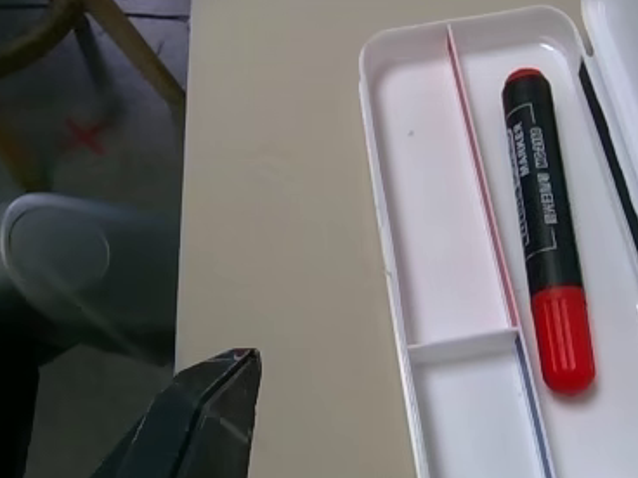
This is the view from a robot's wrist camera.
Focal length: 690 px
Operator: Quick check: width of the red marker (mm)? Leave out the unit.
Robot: 17
